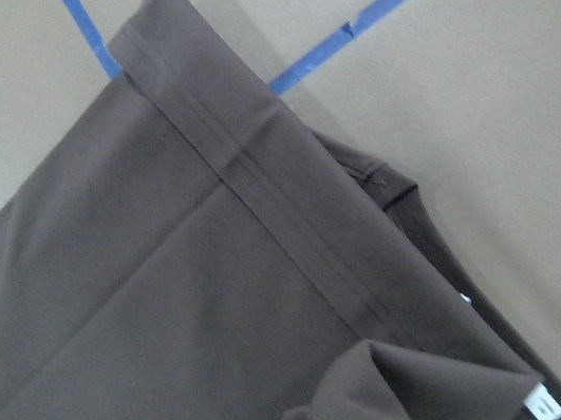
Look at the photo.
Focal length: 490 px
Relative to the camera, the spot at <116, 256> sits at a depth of 29.9 cm.
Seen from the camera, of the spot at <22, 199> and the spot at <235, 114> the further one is the spot at <22, 199>.
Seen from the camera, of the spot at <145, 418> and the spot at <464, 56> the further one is the spot at <145, 418>.
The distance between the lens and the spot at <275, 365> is 26.7 cm.
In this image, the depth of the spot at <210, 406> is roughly 27.8 cm.
